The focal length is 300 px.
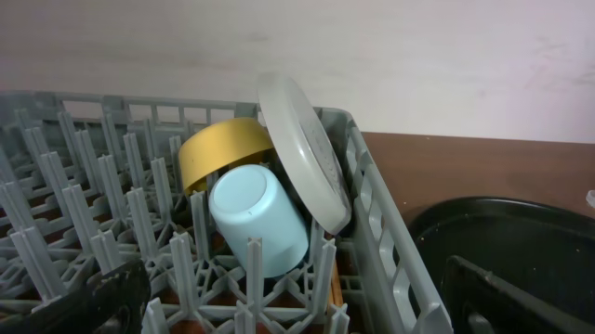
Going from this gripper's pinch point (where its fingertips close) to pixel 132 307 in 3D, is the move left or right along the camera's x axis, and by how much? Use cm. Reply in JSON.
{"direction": "left", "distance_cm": 4.6}

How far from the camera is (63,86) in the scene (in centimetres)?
57.5

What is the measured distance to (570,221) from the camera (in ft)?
1.272

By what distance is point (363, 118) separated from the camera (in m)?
0.627

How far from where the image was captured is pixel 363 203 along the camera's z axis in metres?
0.310

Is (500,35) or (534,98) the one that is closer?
(500,35)

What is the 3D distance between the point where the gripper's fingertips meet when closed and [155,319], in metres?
0.119

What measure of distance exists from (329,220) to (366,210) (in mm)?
53

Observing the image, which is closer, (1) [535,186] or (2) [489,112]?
(1) [535,186]

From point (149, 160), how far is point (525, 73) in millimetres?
706

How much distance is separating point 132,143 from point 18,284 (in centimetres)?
16.8

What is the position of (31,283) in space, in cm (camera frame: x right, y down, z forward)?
(-23.1, 10.0, 25.8)

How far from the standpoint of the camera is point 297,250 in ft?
0.874

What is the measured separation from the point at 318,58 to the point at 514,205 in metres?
0.394

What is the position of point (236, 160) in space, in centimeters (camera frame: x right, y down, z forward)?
(-6.2, -0.7, 30.5)

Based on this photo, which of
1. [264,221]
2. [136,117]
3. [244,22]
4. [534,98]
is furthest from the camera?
[534,98]

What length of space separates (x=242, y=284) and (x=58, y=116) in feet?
1.137

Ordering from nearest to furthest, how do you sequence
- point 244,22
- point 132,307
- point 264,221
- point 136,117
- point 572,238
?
point 132,307, point 264,221, point 572,238, point 136,117, point 244,22

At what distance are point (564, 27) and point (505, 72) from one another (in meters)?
0.116

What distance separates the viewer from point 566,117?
641mm

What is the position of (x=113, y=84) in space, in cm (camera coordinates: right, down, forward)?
(-35.4, -15.9, 57.5)

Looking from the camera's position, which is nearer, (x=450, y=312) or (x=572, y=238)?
(x=450, y=312)

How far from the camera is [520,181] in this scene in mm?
503

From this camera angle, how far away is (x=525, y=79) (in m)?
0.598

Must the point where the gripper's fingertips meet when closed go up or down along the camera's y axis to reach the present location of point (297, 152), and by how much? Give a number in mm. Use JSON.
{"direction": "up", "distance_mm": 46}

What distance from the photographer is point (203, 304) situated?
0.838 feet

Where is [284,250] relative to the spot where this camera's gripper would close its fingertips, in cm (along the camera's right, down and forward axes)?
(-1.0, 3.7, 16.0)
